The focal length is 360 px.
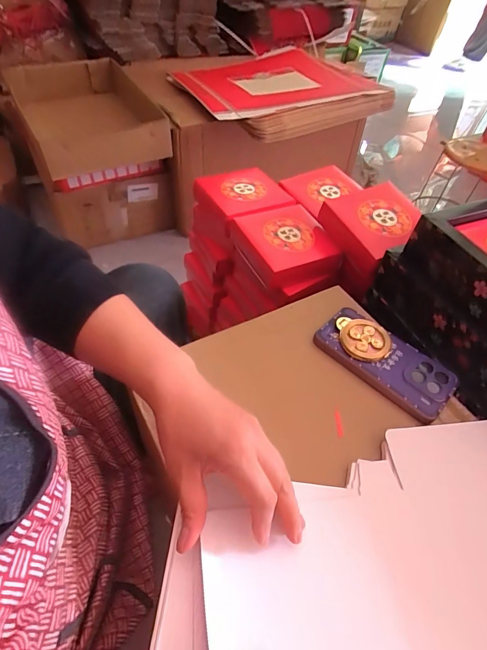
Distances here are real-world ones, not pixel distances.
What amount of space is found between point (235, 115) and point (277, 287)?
25.14 inches

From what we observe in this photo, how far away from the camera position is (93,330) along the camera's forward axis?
29.6 cm

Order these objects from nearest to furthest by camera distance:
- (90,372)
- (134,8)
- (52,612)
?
1. (52,612)
2. (90,372)
3. (134,8)

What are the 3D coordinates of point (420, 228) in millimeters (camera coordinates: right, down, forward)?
(218, -118, 446)

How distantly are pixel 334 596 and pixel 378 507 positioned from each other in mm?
77

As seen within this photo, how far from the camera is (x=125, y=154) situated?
963 millimetres

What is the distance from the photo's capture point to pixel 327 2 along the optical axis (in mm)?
1646

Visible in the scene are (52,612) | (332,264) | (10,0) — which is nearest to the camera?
(52,612)

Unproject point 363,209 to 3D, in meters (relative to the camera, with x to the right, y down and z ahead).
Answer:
(0.178, -0.172, 0.540)

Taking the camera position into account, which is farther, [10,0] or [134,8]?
[134,8]

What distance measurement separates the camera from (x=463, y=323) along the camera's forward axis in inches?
16.14

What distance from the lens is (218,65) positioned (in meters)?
1.40

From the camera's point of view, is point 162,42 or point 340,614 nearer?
point 340,614

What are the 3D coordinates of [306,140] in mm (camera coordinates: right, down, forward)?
(194, -568, 1121)

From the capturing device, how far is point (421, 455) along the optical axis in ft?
1.12

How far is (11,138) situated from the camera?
4.313 feet

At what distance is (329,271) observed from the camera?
1.851ft

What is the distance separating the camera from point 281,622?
25.8 centimetres

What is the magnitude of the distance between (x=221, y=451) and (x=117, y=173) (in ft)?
3.17

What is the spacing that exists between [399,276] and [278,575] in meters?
0.37

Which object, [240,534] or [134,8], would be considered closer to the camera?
[240,534]

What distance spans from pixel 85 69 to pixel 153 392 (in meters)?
1.29

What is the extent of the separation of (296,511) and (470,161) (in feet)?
4.91
